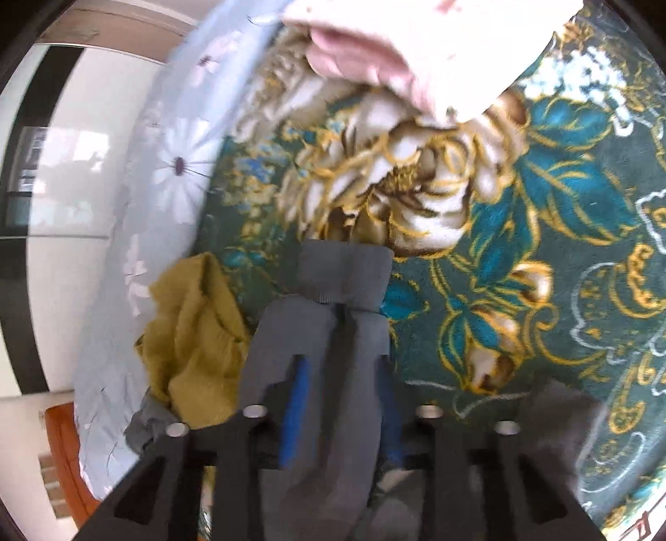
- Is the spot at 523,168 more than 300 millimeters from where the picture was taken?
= no
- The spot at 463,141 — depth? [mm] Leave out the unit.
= 175
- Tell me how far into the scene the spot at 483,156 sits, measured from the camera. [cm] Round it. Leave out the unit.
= 17
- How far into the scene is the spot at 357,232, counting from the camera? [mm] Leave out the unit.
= 228
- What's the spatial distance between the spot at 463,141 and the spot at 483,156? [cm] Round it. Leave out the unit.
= 2
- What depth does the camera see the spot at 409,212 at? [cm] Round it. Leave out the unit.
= 20
